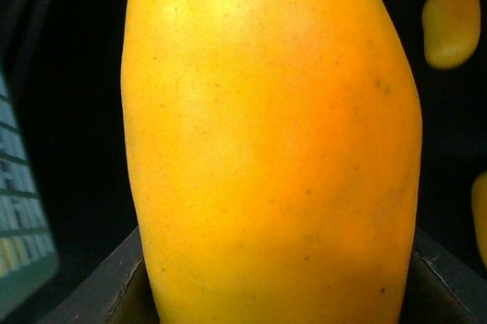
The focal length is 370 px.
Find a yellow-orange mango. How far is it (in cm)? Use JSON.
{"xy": [269, 134], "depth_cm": 5.9}
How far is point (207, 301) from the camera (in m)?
0.064
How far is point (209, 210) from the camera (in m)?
0.061
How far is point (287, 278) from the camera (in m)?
0.061
